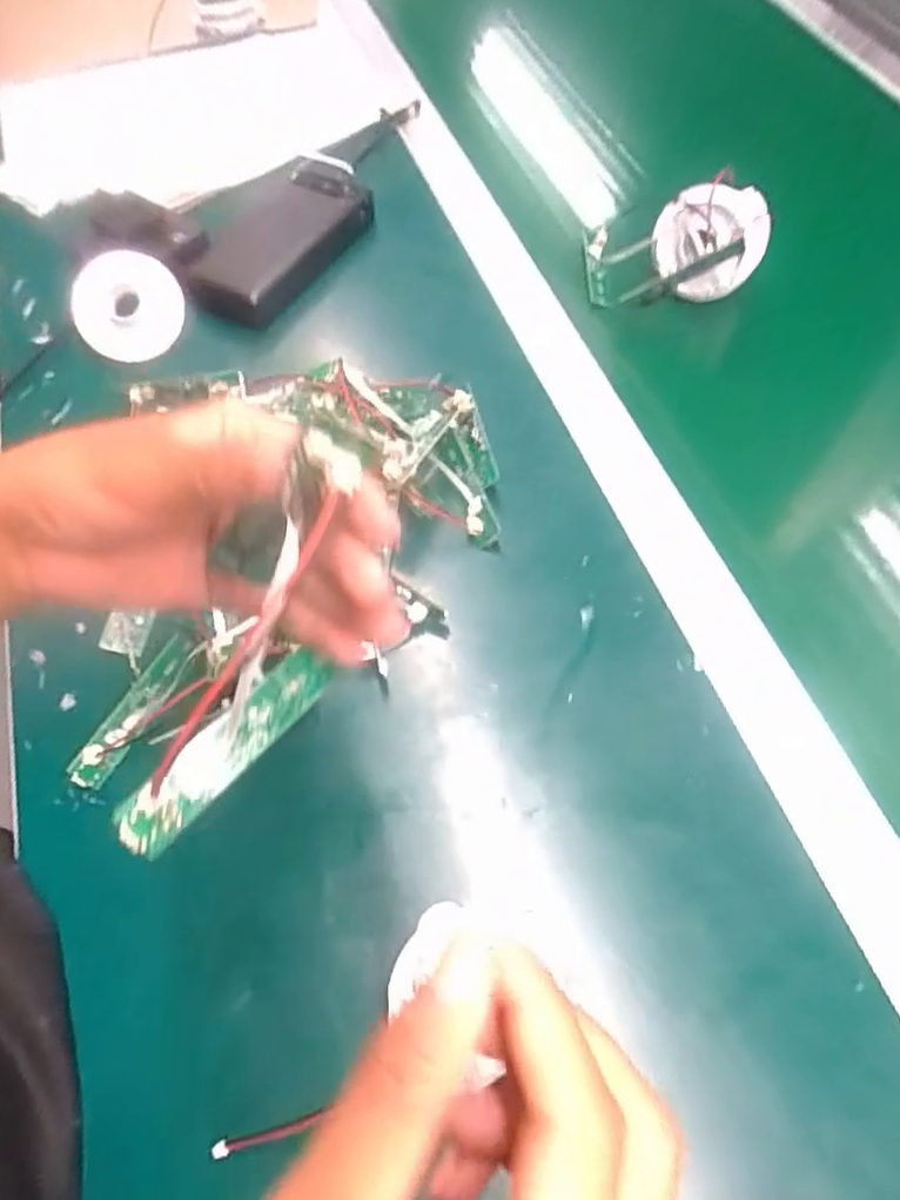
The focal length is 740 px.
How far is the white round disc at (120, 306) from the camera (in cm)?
49.6
